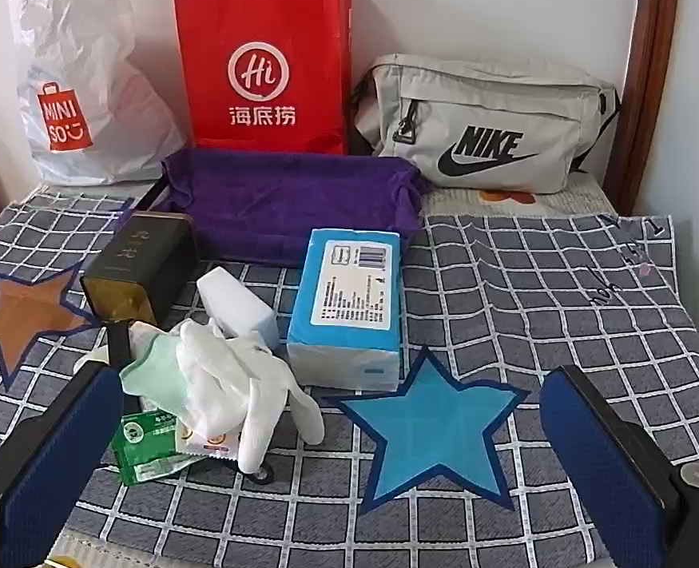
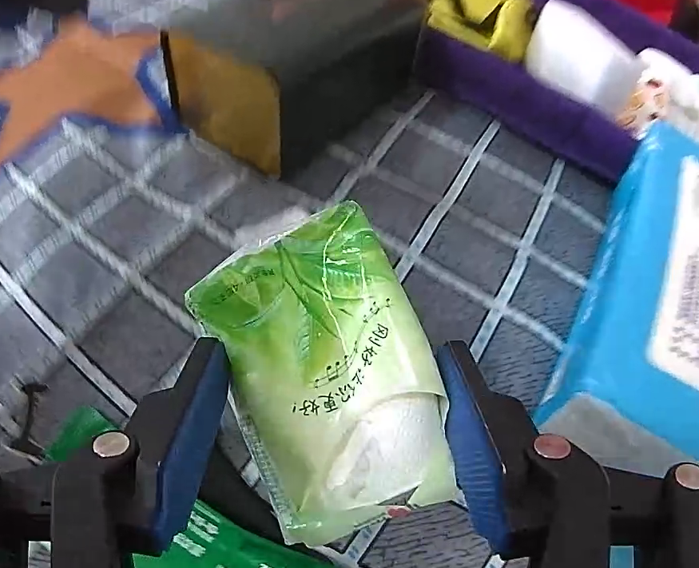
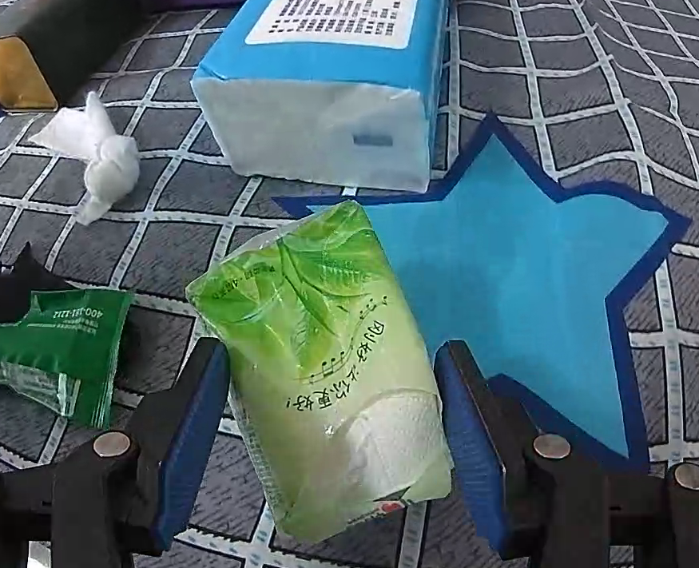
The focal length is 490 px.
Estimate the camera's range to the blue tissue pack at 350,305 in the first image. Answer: About 412 mm.
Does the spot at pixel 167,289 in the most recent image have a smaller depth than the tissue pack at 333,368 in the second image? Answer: No.
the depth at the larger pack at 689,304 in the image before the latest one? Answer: About 139 mm.
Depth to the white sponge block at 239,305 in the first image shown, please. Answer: About 419 mm.
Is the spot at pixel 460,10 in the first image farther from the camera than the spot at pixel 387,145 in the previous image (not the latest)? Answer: Yes.
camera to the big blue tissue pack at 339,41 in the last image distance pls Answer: About 165 mm.
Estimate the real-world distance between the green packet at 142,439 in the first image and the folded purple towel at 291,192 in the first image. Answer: About 411 mm.
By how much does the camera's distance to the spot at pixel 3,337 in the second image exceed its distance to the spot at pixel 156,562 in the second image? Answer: About 34 mm.
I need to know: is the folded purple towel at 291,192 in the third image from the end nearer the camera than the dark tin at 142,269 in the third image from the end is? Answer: No.
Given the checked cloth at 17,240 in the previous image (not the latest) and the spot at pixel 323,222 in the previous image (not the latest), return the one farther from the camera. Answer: The checked cloth at 17,240 in the previous image (not the latest).
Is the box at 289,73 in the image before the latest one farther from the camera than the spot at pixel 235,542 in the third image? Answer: Yes.
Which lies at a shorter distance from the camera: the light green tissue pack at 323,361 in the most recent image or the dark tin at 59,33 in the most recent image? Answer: The light green tissue pack.
